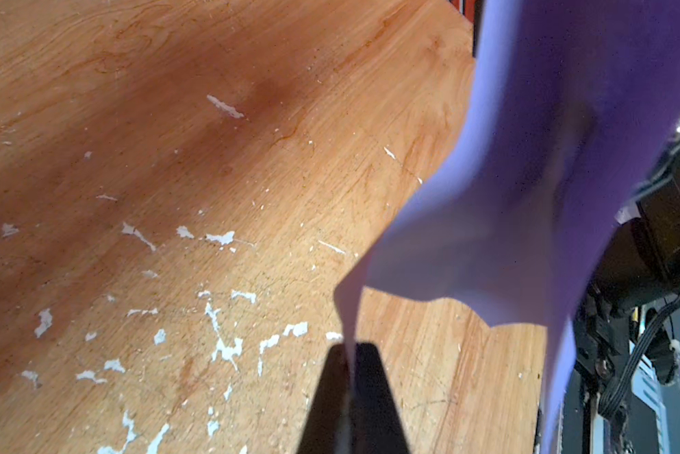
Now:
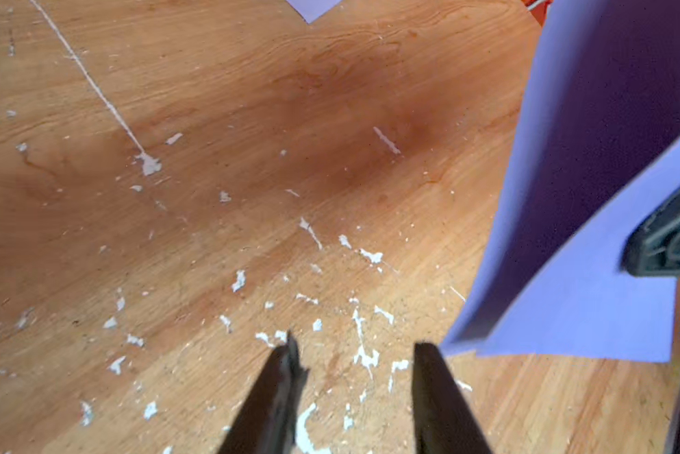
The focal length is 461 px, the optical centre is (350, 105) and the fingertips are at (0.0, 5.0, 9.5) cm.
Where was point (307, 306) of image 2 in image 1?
[144, 320]
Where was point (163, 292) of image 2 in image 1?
out of view
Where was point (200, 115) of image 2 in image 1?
out of view
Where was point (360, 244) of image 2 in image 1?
[205, 229]
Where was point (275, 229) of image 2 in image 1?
[88, 246]
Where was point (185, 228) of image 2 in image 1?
out of view
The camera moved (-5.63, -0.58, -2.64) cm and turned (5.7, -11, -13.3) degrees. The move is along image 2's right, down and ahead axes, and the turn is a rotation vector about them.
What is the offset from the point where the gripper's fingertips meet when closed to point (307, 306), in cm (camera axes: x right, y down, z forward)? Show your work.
In image 1: (144, 320)
Lens distortion: small
Without the rotation = (144, 320) rotated by (-5.7, 11, 13.3) degrees = (189, 317)
Shift in x = 189 − 307 = -118 px
Pixels from centre = 189 − 350 = -161 px
Depth = (focal length × move right − pixels from centre × move ahead) ÷ shift = (461 × (-5.63) − (-161) × (-2.64)) ÷ (-118) = (-2595.43 − 425.04) ÷ (-118) = -3020.47 ÷ (-118) = 25.6 cm
Right of the camera ≈ -2.4 cm
Down from the camera ≈ 10.5 cm
From the fingertips = (right, down, depth) − fingertips = (-2.4, 10.5, 25.6) − (0.0, 5.0, 9.5) = (-2.4, 5.5, 16.1) cm
If I closed now, would that point be between the fingertips? no
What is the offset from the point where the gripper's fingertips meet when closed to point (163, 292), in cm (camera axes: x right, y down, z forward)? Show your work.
In image 1: out of view, so can't triangulate
Depth ≈ 22.5 cm
Right of the camera ≈ -9.2 cm
Down from the camera ≈ 8.6 cm
From the fingertips = (right, down, depth) − fingertips = (-9.2, 8.6, 22.5) − (0.0, 5.0, 9.5) = (-9.2, 3.6, 13.0) cm
If I closed now, would that point be between the fingertips? no
